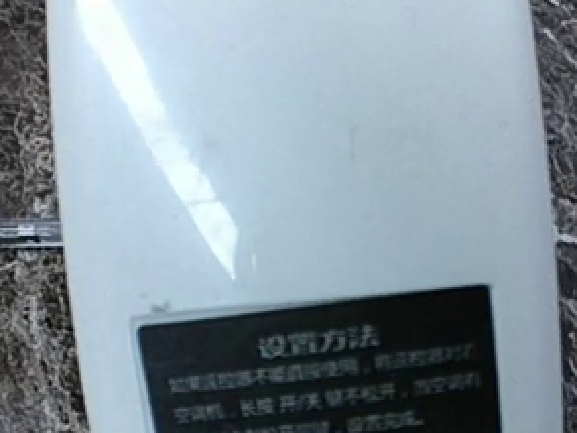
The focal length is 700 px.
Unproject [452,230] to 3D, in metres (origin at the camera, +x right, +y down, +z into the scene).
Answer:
(0.016, 0.001, 0.068)

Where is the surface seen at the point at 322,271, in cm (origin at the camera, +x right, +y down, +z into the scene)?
(0.3, 0.5, 6.9)

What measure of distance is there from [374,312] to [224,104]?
0.084 ft

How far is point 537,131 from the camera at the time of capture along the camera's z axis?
6.9cm

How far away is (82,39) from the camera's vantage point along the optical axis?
71 millimetres

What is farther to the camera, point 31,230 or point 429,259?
point 31,230

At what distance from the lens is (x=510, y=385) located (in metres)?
0.068

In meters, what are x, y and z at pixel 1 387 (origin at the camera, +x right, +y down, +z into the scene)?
(-0.117, 0.066, 0.260)

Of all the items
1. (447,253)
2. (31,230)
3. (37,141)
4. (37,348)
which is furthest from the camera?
(37,141)

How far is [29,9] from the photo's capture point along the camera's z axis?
0.378 metres

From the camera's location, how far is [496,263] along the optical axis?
2.67 inches

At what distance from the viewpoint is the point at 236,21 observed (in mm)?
70

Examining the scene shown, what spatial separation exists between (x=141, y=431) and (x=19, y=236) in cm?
24.6

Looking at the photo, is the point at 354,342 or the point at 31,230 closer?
the point at 354,342

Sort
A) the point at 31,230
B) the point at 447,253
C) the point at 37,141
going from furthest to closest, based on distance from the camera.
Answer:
the point at 37,141, the point at 31,230, the point at 447,253

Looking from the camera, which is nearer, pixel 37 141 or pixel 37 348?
pixel 37 348

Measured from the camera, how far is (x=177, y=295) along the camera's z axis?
2.77 inches

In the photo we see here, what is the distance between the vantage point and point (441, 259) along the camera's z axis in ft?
0.223

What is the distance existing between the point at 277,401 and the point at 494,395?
2.3cm

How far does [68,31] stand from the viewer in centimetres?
7.2

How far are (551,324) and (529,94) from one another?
0.079ft

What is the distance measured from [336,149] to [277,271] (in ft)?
0.044
